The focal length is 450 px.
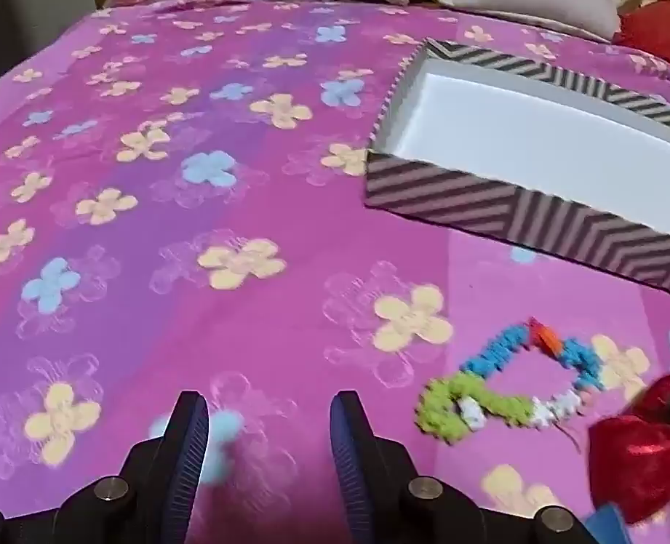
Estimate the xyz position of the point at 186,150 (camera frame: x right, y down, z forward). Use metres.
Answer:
(-0.104, -0.088, 0.300)

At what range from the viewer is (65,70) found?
472 mm

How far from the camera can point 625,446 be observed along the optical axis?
133 mm

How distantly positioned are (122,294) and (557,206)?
0.225 m

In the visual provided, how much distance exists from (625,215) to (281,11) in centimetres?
58.0

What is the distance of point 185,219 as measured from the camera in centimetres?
24.8

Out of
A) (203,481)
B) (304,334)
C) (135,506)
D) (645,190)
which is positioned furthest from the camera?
(645,190)

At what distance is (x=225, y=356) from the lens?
0.602ft

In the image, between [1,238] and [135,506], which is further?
[1,238]

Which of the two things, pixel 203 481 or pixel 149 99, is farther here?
pixel 149 99

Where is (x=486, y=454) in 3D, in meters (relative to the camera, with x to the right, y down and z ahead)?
(0.059, 0.068, 0.153)

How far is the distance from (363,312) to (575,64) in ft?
1.470

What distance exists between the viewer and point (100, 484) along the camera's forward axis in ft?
0.227

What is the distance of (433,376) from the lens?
0.582ft

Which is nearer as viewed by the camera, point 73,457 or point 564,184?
point 73,457

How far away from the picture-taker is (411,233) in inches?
9.37

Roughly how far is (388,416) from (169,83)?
0.393 m

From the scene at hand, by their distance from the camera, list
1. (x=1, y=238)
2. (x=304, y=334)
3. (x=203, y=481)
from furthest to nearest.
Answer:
(x=1, y=238), (x=304, y=334), (x=203, y=481)

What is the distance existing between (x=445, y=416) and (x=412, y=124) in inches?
8.96

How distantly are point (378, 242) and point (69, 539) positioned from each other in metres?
0.200

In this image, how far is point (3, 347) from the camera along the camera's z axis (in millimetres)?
181

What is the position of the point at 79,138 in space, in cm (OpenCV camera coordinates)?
(-21.7, -12.0, 33.0)

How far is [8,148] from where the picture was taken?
338mm
